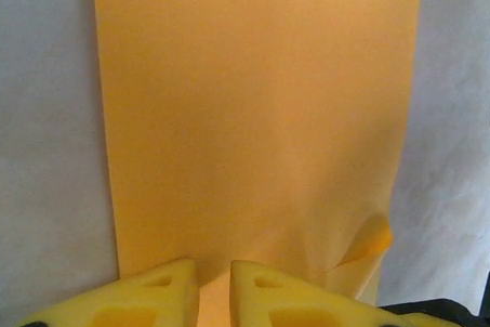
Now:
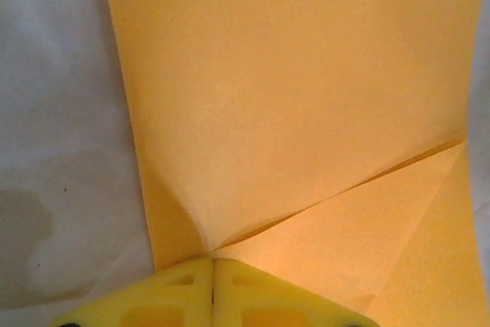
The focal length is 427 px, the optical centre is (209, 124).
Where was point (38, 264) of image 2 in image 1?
out of view
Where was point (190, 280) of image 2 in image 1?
on the gripper
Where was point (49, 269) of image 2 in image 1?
out of view
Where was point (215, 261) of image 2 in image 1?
on the gripper
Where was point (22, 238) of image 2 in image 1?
out of view
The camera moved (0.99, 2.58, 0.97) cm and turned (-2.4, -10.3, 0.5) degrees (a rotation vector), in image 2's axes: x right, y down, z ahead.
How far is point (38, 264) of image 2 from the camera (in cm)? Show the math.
Same point in image 1: out of view, so can't triangulate
Depth ≈ 7.5 cm
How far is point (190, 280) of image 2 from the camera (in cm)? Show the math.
Same point in image 1: it moves with the camera, so can't triangulate
Depth ≈ 8.0 cm
